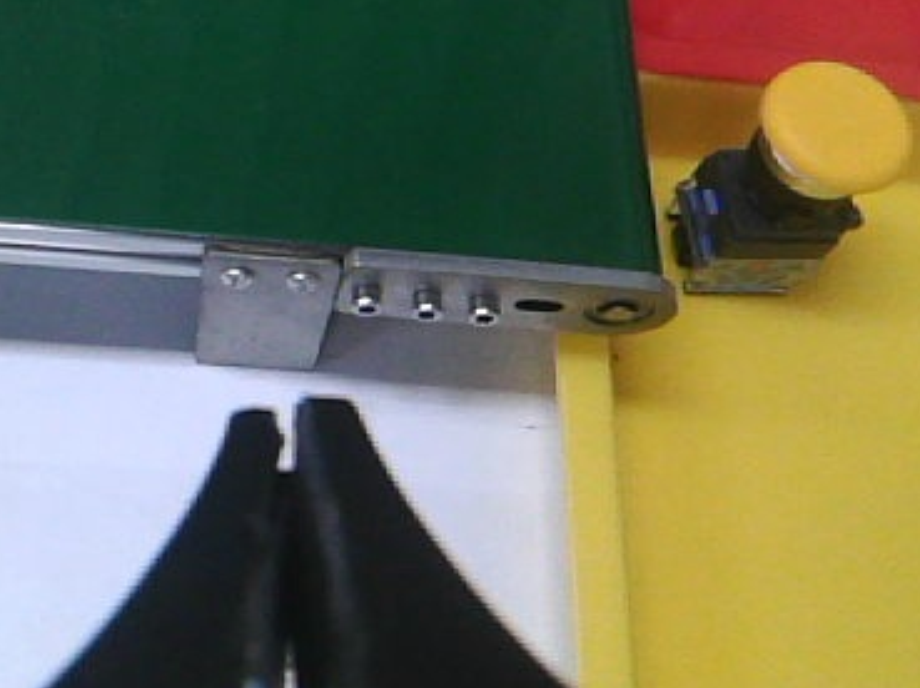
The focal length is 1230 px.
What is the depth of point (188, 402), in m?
0.337
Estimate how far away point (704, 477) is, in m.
0.337
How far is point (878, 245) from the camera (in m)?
0.381
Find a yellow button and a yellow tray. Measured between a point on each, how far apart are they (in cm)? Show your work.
Yellow button: at (838, 133), depth ≈ 30.8 cm
Yellow tray: at (838, 474), depth ≈ 34.1 cm
Difference across the image ≈ 9.5 cm
Depth difference = 34.1 - 30.8 = 3.3 cm
Straight-line distance = √(difference across the image² + depth difference²) = √(9.5² + 3.3²) = 10.1 cm
